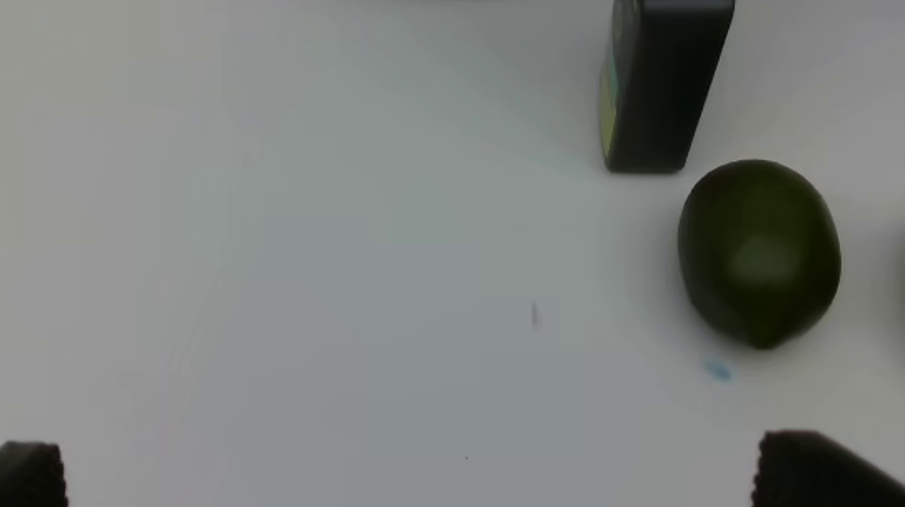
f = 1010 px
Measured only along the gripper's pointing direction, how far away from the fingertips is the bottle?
Approx. 0.266m

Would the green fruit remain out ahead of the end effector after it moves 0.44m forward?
No

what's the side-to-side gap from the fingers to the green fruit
Right 0.136m

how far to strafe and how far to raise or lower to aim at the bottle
Right 0.104m / up 0.002m

